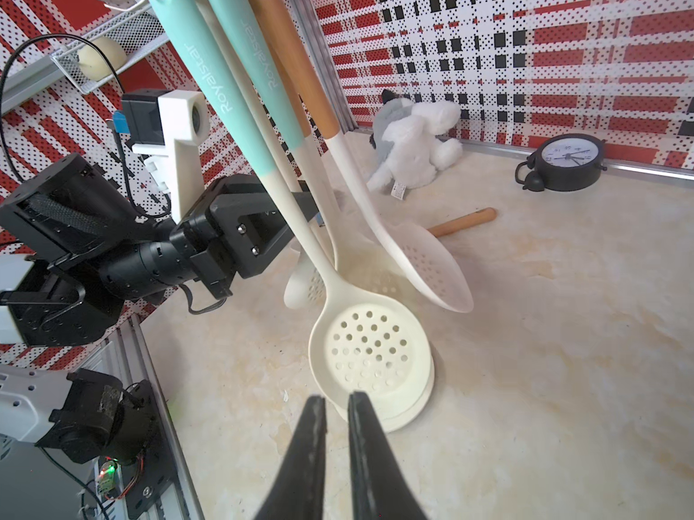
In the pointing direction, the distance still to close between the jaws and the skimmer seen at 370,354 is 142 mm.
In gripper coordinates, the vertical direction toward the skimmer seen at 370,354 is down.
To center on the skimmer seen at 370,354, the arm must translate right.
